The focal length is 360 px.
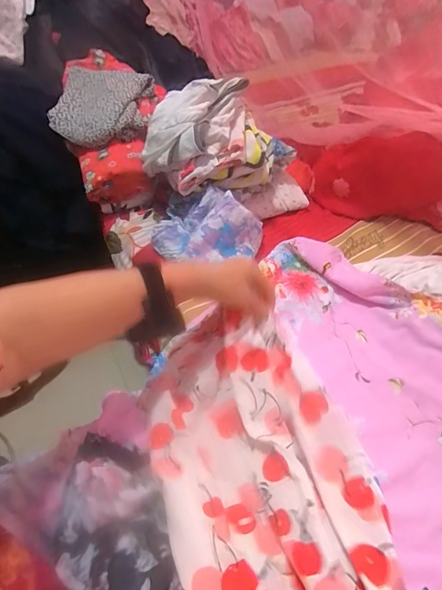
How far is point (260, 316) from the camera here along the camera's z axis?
1.571 ft

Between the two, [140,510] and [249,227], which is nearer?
[140,510]

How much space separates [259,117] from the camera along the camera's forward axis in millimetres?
1043

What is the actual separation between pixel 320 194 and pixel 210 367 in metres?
0.47

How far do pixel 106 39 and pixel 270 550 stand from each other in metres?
1.10

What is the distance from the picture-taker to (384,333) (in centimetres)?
56.9

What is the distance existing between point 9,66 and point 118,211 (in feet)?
1.10

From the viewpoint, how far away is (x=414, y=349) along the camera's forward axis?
0.54 meters

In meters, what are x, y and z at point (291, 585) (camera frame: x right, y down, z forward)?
(0.067, 0.276, 0.343)

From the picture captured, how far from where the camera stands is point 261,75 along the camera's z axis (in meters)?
1.33

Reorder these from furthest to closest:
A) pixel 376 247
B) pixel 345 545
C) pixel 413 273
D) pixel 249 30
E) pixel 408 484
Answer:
pixel 249 30 → pixel 376 247 → pixel 413 273 → pixel 408 484 → pixel 345 545

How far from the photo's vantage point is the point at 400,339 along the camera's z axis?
0.56m

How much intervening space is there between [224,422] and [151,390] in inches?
4.31

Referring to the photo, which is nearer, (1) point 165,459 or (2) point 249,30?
(1) point 165,459

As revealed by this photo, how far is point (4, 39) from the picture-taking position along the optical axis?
2.281 ft

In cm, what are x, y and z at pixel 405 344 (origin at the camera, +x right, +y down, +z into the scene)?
(28.2, 7.5, 55.1)

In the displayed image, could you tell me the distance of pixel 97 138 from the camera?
0.70 m

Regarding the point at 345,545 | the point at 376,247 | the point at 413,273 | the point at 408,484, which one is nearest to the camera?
the point at 345,545

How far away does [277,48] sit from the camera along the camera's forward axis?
152.0 cm

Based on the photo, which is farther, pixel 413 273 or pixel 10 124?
pixel 10 124

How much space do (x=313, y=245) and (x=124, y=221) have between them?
15.14 inches

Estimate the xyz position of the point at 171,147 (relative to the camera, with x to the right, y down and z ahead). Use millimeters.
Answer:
(-88, -259, 635)

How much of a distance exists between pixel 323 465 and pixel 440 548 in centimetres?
14.7
